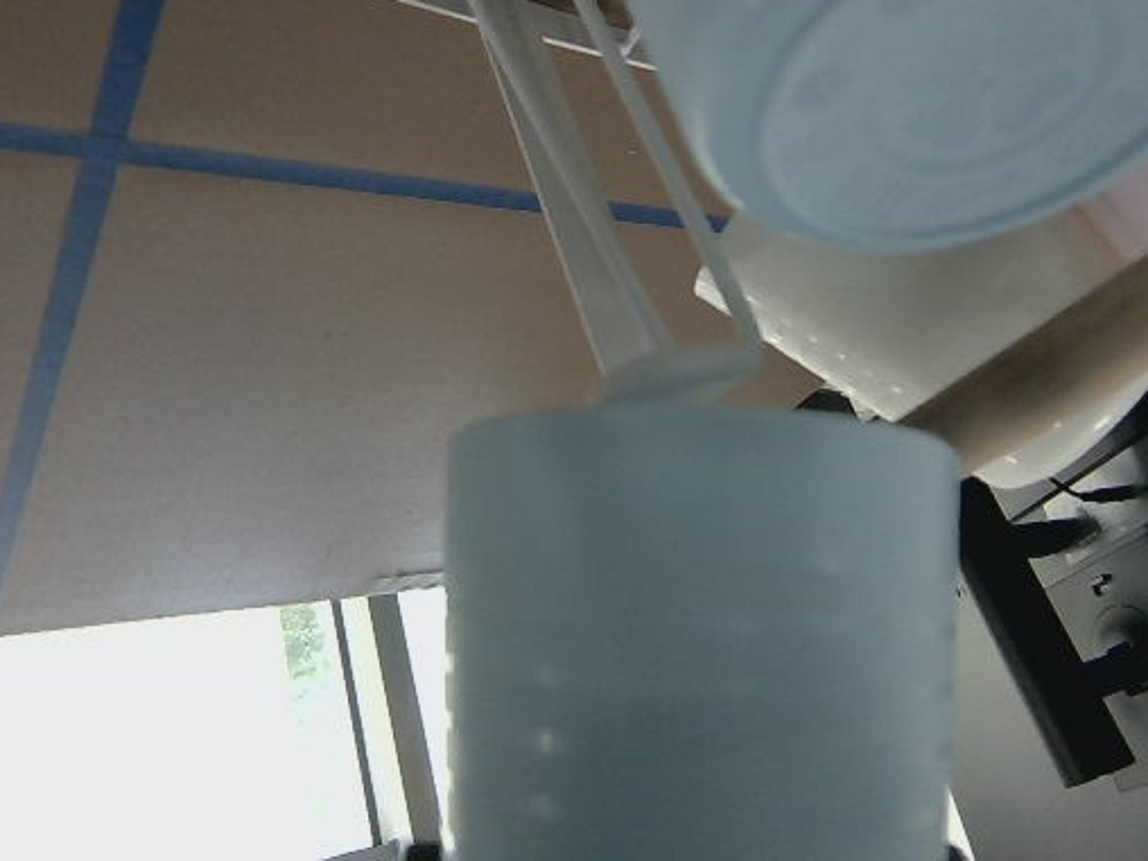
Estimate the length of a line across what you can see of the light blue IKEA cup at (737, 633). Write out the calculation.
Real size: about 5.4 cm
Opposite edges: (448, 633), (950, 633)
Size in pixels = 950 - 448 = 502 px
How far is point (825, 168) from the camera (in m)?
0.105
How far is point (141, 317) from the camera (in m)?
0.361
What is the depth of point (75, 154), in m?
0.290
